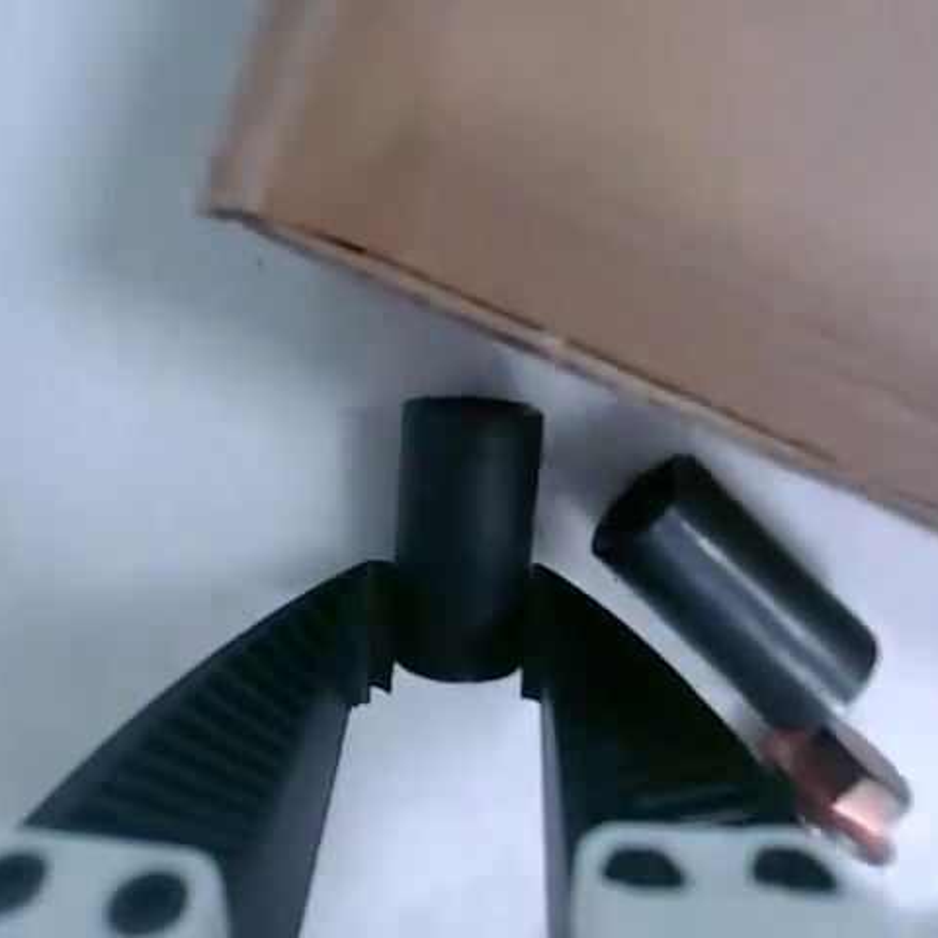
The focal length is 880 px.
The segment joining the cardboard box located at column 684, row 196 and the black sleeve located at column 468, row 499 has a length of 4.6 centimetres.
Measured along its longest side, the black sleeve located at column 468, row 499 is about 3.6 centimetres.
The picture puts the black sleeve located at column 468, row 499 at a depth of 10.5 centimetres.
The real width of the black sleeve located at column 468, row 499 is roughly 1.7 centimetres.
